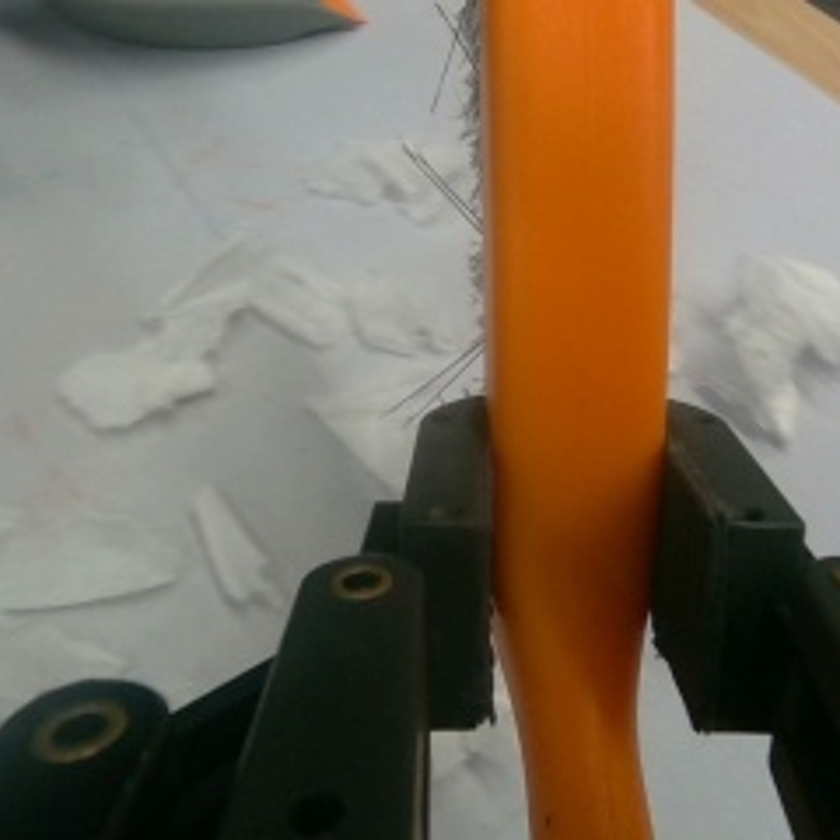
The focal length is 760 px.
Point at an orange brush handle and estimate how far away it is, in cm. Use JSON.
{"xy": [579, 92], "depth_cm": 8.3}
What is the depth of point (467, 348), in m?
0.279
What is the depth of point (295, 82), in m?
0.359
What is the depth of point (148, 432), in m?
0.251
